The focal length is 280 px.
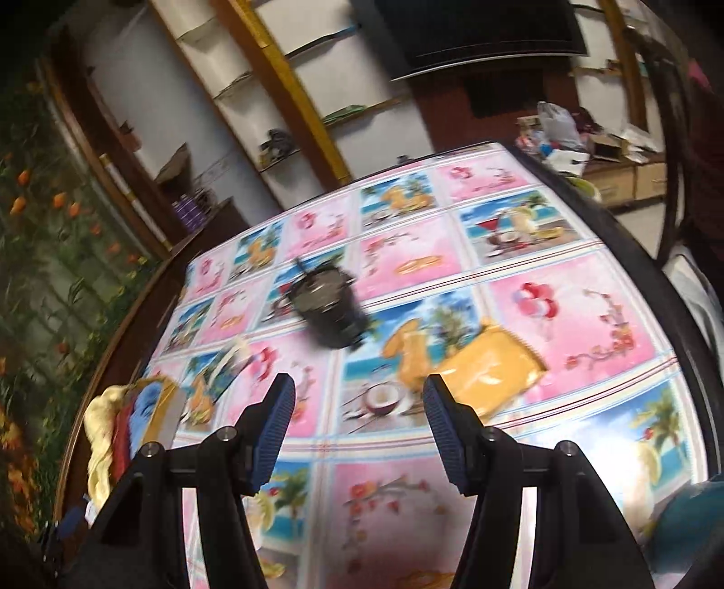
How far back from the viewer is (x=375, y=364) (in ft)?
0.789

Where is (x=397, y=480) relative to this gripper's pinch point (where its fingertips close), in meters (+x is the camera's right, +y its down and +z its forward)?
(0.026, 0.082, 0.034)

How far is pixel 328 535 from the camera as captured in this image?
15.0 cm

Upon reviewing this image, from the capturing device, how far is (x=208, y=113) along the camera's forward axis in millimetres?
1179

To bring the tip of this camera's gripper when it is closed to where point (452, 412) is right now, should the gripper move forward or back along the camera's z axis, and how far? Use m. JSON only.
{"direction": "back", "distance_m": 0.038}

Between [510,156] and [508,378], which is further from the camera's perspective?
[510,156]

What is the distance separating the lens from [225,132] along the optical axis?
1.283m

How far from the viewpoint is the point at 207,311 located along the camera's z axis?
47.6 cm

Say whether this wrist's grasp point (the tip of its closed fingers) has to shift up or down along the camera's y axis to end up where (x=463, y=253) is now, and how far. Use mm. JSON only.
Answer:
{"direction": "up", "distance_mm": 95}

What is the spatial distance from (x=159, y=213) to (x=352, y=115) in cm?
121.7

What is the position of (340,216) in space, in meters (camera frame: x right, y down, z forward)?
(-0.031, -0.157, 0.464)

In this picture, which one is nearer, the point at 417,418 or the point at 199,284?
the point at 417,418

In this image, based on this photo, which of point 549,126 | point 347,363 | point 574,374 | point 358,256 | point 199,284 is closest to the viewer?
point 574,374

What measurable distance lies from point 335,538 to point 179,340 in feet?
1.504

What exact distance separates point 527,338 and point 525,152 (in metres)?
0.389

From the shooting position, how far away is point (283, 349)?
30.5cm

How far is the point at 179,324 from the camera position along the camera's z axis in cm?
50.3

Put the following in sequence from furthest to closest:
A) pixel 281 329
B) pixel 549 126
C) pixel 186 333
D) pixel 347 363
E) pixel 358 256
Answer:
pixel 549 126 > pixel 186 333 > pixel 358 256 > pixel 281 329 > pixel 347 363

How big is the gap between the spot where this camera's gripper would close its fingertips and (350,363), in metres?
0.125

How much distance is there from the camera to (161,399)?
11.06 inches

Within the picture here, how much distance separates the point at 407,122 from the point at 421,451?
154.3 centimetres

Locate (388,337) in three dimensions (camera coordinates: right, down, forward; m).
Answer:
(0.027, 0.028, 0.255)

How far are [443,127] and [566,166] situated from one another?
684mm

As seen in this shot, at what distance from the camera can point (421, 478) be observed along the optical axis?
15.8 cm

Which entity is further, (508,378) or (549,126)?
(549,126)

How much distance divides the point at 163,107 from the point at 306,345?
6.296 ft

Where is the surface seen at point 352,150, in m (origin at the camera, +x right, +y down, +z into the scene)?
(-0.035, -0.859, 1.362)
